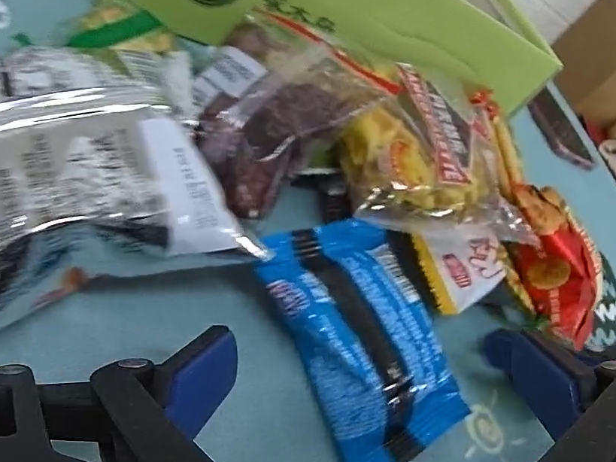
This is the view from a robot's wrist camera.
> Is it untrue that the blue packet seen at 359,324 is not right of the white printed packet seen at 50,192?
yes
> Pick the item nearer the photo's right edge: the blue packet seen at 359,324 or the white printed packet seen at 50,192?
the blue packet
